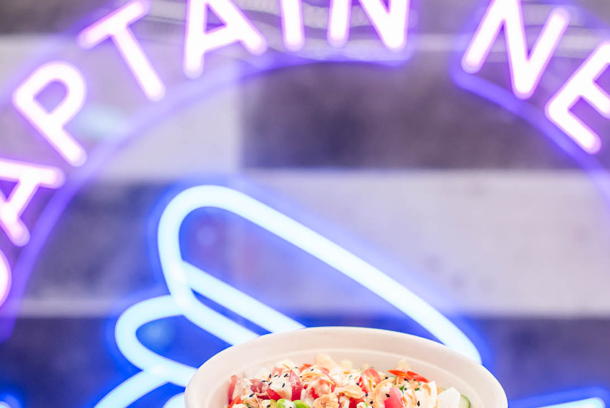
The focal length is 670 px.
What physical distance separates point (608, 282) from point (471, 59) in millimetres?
930

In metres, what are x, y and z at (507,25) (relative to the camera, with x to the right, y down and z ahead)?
(0.69, -0.61, 2.30)

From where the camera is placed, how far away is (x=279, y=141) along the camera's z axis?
2.43 m

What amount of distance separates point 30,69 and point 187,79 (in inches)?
22.2

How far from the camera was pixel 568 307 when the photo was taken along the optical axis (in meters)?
2.34

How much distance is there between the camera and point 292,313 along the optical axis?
2.40 m

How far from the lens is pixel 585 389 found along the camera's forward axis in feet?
7.59

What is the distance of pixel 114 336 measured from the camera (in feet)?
8.08

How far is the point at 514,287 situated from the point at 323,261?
0.69m

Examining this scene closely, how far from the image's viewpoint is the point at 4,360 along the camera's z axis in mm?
2508

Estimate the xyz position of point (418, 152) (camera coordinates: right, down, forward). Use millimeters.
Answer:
(409, -181, 2393)

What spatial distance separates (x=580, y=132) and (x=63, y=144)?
5.90 feet

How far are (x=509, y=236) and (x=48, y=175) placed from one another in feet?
5.38

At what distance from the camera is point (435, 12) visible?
2.38 meters

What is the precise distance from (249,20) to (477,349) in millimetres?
1407

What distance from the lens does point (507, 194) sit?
7.75 feet

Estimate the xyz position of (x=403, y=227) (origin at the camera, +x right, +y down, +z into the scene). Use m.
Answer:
(0.35, 0.08, 2.39)

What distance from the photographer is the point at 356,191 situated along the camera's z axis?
94.5 inches
